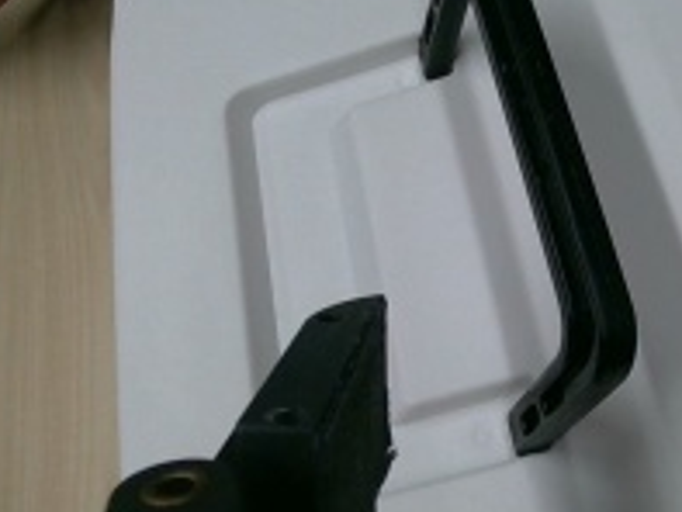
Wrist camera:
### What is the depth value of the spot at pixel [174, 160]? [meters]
Depth: 0.203 m.

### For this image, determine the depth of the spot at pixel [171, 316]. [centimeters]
About 18.3 cm from the camera.

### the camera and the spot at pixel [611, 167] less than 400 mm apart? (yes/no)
Yes

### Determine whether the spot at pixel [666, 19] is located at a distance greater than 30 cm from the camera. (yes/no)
No

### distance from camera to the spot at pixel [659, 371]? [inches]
About 5.4 in from the camera.

